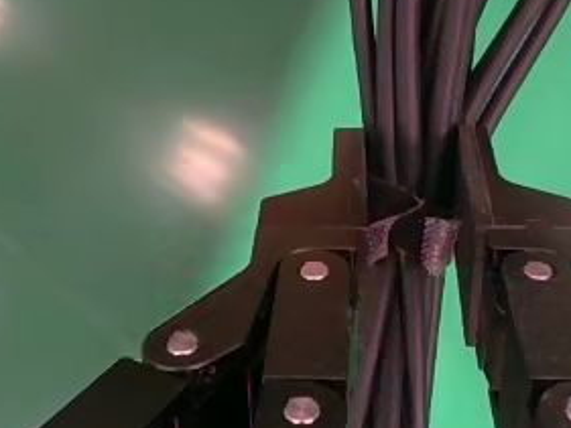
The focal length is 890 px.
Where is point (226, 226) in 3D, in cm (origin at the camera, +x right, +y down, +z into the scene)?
(-2.8, 0.5, 44.8)

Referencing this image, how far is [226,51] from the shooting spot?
1.445ft

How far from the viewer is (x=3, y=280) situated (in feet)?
1.73

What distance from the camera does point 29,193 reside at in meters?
0.51

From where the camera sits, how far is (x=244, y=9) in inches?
17.03

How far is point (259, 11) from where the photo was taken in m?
0.43

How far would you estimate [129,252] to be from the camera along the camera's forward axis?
48.3 centimetres

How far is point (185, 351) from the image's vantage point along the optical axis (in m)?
0.11

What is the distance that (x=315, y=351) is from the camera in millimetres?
106

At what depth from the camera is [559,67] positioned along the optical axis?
14.01 inches

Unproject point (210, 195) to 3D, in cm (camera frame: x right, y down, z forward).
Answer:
(-3.7, -1.0, 45.2)

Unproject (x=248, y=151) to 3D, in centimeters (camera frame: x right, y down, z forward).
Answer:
(-1.7, -3.2, 43.8)

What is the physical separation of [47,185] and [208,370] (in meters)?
0.42
